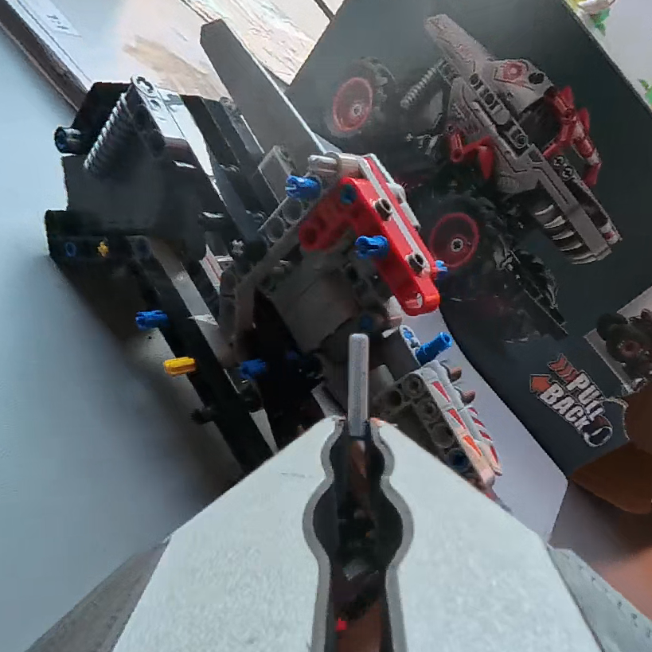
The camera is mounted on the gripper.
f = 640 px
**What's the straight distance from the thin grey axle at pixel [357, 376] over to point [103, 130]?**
10.8 cm

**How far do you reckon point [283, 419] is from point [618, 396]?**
21.5 cm

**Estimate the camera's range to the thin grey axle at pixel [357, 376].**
15.1 cm

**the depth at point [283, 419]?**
19.9 cm

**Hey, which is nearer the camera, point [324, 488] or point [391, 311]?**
point [324, 488]

